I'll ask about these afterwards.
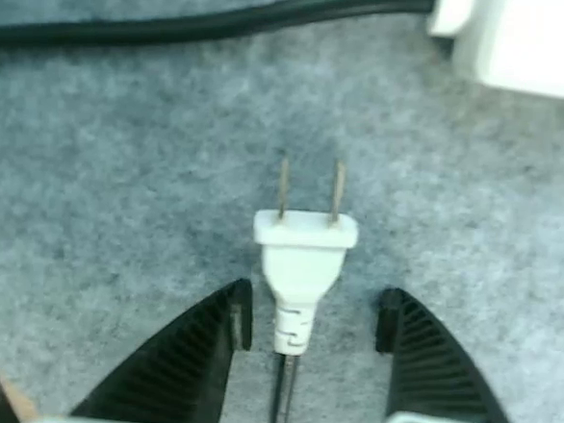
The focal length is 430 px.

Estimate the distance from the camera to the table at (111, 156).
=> 9.0 centimeters.
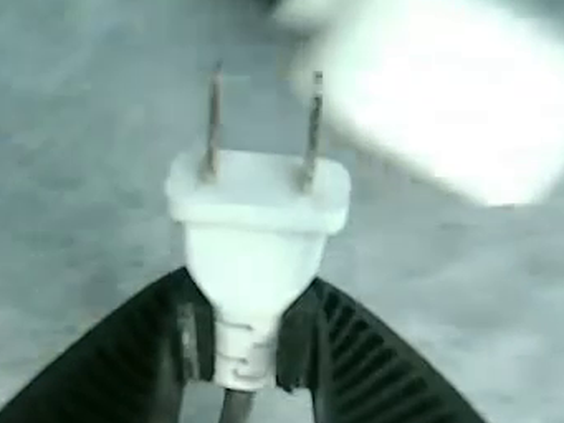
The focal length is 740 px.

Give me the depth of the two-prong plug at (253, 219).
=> 10.2 centimeters.
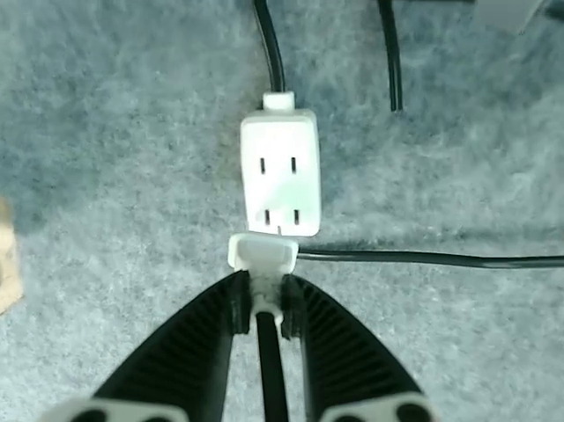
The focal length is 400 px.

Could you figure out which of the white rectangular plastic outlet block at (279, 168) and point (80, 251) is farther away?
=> Point (80, 251).
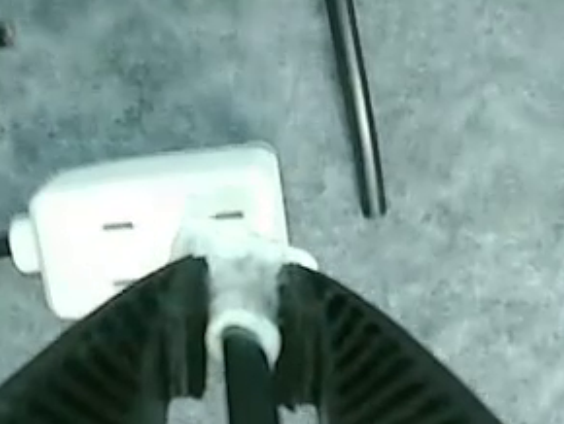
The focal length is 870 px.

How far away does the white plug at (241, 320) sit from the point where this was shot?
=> 12.4 centimeters.
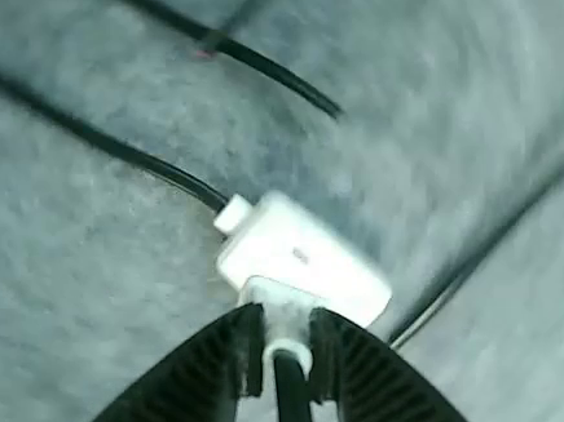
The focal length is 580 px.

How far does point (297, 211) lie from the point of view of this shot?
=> 17.3 centimeters.
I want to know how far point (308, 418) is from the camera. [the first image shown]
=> 12.3 centimeters.
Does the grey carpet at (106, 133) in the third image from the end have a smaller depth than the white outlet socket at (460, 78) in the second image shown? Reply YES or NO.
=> NO.
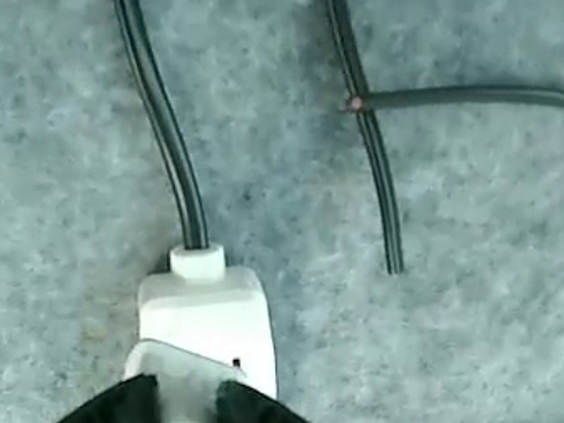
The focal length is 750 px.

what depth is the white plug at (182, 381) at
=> 13.4 centimeters.
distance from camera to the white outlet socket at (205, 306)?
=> 15.7 centimeters.
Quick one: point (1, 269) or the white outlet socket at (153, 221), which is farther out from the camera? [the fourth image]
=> Point (1, 269).
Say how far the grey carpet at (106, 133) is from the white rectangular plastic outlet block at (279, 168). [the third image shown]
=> 7.9 centimeters.
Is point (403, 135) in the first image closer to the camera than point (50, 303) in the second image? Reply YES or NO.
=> YES.
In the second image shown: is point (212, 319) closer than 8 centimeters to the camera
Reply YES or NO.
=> NO.
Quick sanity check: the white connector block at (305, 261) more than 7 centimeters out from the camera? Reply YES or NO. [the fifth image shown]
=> YES.
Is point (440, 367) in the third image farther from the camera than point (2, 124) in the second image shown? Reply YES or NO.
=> YES.
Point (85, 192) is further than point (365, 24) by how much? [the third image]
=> 4.0 centimeters.
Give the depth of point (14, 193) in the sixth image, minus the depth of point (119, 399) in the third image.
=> 8.3 centimeters.
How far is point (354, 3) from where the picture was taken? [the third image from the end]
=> 17.2 centimeters.
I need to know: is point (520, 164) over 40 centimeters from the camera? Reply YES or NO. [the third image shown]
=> NO.
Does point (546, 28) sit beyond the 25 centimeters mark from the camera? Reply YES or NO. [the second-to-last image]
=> NO.
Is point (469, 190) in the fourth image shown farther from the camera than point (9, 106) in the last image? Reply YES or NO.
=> YES.
